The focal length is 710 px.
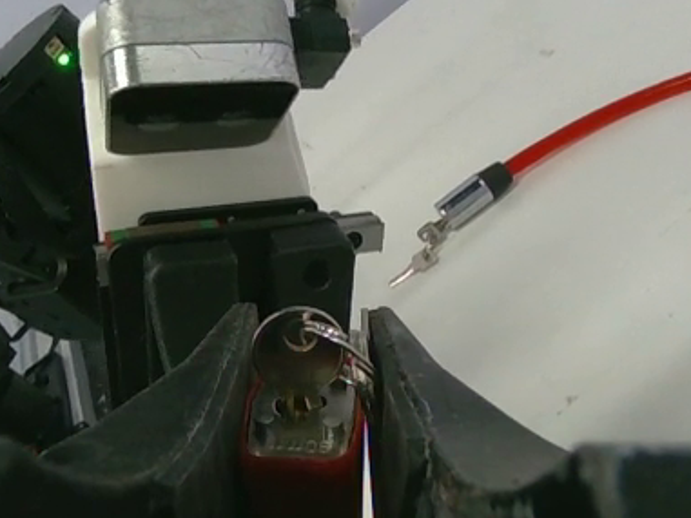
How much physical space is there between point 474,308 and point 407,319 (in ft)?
0.169

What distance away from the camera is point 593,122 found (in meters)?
0.541

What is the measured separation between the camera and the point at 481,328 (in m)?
0.476

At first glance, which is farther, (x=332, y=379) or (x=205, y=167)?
(x=205, y=167)

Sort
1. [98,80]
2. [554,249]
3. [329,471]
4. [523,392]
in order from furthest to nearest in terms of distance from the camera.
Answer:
1. [554,249]
2. [523,392]
3. [98,80]
4. [329,471]

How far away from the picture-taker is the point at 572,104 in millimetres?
581

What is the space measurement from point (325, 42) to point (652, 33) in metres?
0.514

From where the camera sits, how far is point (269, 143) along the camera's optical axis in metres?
0.187

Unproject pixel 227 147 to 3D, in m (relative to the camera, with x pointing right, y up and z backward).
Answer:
(-0.031, 0.029, -0.182)

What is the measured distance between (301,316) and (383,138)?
581 mm

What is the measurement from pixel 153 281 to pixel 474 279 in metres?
0.369

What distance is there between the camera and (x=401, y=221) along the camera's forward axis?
1.939 ft

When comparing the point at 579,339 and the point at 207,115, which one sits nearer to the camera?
the point at 207,115

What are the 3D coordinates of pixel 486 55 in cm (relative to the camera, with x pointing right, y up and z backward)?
(13.8, 20.1, -69.5)

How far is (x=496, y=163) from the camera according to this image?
21.46 inches

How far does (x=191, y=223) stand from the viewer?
0.597ft

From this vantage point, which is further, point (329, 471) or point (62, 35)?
point (62, 35)

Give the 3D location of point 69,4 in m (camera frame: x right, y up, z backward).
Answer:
(-0.311, 0.288, -0.776)

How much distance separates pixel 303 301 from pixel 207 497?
10.4 cm

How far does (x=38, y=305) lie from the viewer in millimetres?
294

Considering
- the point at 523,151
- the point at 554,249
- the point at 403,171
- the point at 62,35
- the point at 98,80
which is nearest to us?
the point at 98,80

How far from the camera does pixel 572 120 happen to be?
0.568 metres

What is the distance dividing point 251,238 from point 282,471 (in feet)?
0.274
